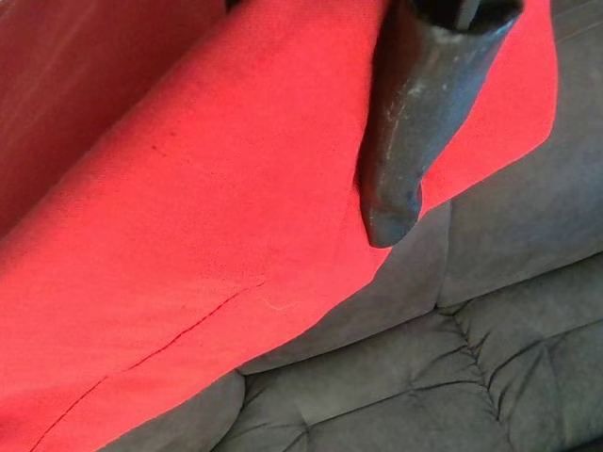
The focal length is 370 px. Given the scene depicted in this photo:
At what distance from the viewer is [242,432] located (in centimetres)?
76.8

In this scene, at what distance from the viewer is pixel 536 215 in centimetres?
59.7

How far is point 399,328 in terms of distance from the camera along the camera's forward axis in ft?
2.639

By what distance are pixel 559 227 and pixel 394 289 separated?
0.306 m

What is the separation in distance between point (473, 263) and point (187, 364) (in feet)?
2.215

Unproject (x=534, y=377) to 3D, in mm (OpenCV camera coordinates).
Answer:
(467, 298, 746)

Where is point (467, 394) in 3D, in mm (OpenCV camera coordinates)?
(336, 337, 758)

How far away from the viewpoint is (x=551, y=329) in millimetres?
765

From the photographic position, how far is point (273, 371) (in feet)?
2.639

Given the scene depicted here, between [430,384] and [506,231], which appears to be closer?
[506,231]

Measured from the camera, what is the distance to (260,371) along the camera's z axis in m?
0.801

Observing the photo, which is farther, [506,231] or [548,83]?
[506,231]

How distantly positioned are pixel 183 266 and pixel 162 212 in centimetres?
1.3

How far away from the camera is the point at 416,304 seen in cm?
75.2

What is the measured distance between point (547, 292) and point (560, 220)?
0.759 feet

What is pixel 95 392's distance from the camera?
3.97 inches

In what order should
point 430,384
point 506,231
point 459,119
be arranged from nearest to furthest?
point 459,119
point 506,231
point 430,384
